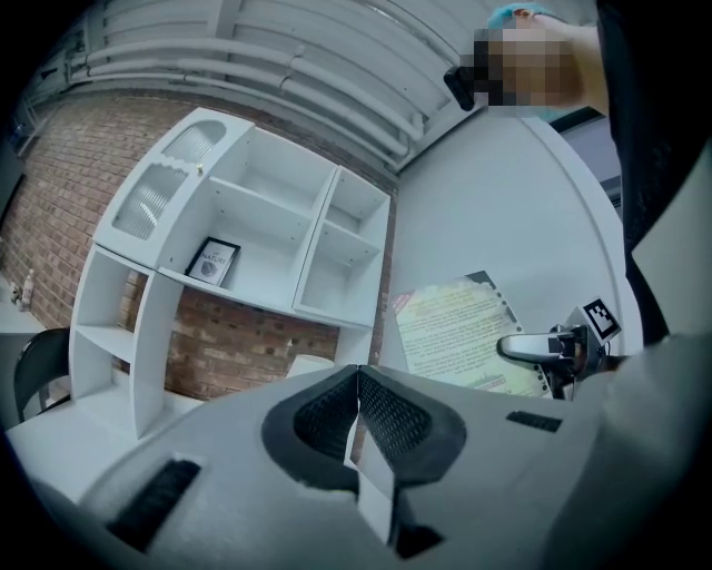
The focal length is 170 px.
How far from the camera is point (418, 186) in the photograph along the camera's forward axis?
1.136 metres

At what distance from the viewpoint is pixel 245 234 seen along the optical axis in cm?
62.6

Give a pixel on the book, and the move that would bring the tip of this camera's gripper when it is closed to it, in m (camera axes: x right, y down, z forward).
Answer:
(456, 333), offset (0.128, 0.013, 0.093)

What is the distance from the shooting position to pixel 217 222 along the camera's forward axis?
564 mm

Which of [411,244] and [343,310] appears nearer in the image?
[343,310]

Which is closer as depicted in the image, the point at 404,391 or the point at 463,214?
the point at 404,391

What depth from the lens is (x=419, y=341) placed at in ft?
0.703

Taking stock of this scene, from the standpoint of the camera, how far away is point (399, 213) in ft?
4.054

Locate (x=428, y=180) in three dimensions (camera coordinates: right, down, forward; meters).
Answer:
(0.529, -0.759, 1.058)

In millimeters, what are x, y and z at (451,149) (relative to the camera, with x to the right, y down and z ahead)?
(697, -994, 941)

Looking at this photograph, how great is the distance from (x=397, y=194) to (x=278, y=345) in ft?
4.686

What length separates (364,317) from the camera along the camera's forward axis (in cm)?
63.0

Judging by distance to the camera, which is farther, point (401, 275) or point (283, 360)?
point (401, 275)

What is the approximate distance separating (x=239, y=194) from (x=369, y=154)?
117.2 centimetres

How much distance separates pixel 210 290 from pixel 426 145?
166.5 cm

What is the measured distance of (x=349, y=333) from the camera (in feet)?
2.310

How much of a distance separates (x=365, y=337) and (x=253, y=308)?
1.615ft

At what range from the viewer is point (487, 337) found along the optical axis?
184 millimetres
